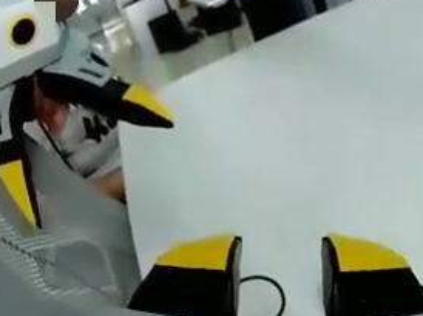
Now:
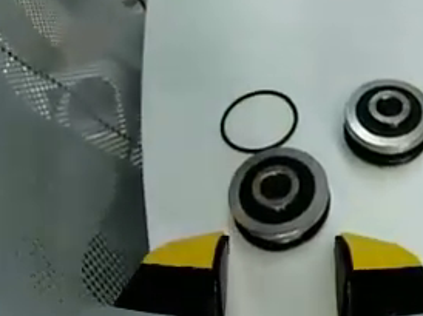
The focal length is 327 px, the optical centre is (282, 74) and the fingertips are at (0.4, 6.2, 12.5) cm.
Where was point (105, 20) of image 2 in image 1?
[78, 189]
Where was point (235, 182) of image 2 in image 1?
out of view
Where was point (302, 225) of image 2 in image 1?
out of view
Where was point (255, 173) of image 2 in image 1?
out of view
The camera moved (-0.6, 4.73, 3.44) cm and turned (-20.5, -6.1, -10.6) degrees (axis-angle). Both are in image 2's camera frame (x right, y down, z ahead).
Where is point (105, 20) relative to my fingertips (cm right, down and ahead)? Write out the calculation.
Match in image 1: (78, 189)
Lens distortion: too large to triangulate
Estimated depth ≈ 26.4 cm
Right of the camera ≈ -16.1 cm
Down from the camera ≈ -4.9 cm
Offset = (right, down, depth) - fingertips = (-16.1, -4.9, 26.4) - (0.4, 6.2, 12.5) = (-16.5, -11.1, 13.9) cm
Between the fingers? no
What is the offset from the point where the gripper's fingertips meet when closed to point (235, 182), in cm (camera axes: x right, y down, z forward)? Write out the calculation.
Match in image 1: out of view, so can't triangulate
Estimated depth ≈ 13.3 cm
Right of the camera ≈ -2.0 cm
Down from the camera ≈ 4.6 cm
Offset = (right, down, depth) - fingertips = (-2.0, 4.6, 13.3) - (0.4, 6.2, 12.5) = (-2.4, -1.6, 0.8) cm
Between the fingers? maybe
